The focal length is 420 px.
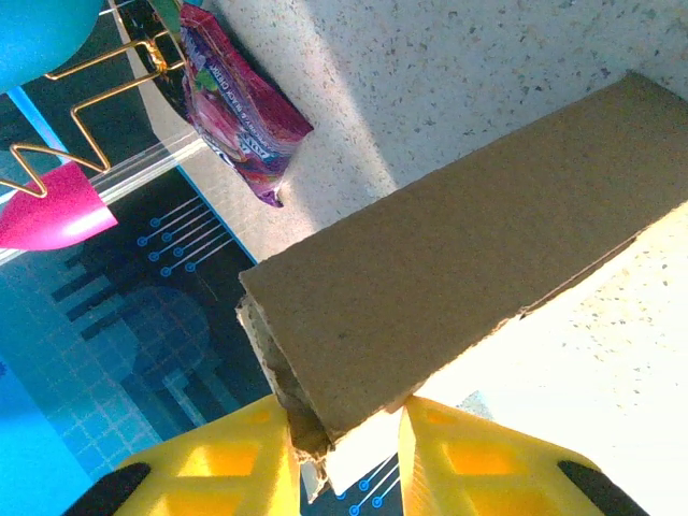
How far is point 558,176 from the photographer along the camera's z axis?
4.29 inches

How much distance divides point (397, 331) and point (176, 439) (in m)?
0.045

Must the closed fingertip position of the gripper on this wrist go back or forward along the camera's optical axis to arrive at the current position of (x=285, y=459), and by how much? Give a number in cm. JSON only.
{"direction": "back", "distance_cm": 2.3}

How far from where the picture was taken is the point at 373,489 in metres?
0.734

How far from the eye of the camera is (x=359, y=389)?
0.264 feet

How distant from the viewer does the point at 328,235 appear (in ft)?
0.320

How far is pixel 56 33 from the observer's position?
26.8 cm

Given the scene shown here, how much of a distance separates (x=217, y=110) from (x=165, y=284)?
51.5 centimetres

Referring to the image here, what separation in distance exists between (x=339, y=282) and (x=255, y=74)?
0.262 meters

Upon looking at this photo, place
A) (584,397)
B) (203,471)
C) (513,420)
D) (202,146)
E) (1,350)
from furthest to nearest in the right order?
(1,350)
(202,146)
(513,420)
(584,397)
(203,471)

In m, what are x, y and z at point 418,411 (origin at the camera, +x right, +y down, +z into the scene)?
(0.014, 0.029, 0.081)

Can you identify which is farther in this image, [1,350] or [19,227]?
[1,350]

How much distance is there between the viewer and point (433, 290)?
91 mm

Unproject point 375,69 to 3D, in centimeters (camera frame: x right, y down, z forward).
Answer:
(1.6, -10.1, 22.0)

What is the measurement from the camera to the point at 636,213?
10.4 centimetres

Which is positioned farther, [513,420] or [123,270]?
[123,270]

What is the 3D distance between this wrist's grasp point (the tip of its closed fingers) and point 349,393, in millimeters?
16

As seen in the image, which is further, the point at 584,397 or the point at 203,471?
the point at 584,397

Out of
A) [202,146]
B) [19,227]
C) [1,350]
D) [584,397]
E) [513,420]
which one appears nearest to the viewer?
[584,397]

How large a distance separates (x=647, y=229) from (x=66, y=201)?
50.0 centimetres

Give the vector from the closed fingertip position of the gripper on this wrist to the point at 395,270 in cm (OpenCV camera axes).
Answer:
(1.0, -3.3, 0.0)

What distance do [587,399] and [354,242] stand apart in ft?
0.732

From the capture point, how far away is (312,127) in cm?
30.5

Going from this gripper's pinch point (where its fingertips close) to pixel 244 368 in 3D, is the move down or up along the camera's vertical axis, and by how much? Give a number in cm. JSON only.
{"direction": "down", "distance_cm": 15.3}

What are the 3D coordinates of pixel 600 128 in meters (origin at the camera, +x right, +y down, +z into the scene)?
(0.073, -0.038, 0.119)

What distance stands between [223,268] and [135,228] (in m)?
0.175

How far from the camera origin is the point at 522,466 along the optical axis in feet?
0.211
